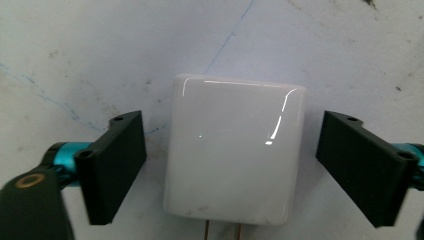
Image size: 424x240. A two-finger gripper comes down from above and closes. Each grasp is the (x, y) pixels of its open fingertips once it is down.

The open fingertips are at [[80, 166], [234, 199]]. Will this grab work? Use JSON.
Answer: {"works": false, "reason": "finger_hits_object"}

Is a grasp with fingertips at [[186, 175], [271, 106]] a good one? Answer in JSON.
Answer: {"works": false, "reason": "too_narrow"}

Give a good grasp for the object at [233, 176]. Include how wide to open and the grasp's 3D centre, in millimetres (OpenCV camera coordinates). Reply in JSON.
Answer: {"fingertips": [[148, 134], [310, 151]], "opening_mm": 70, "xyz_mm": [8, 10, 93]}

